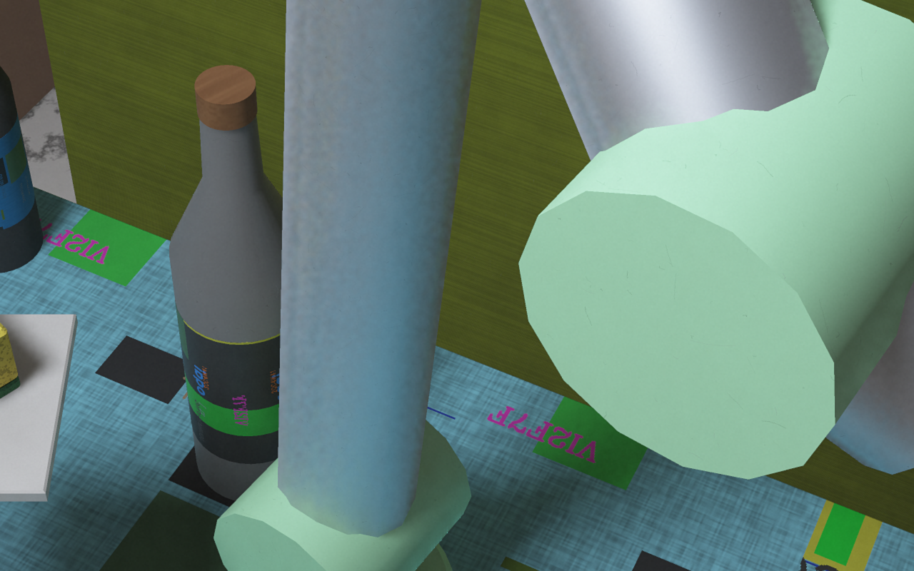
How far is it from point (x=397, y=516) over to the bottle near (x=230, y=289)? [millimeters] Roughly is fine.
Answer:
~150 mm
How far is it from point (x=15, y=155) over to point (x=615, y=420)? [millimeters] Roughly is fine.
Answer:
~706 mm
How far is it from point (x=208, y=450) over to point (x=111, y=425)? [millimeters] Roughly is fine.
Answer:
~94 mm
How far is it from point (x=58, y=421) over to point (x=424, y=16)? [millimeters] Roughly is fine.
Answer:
~290 mm
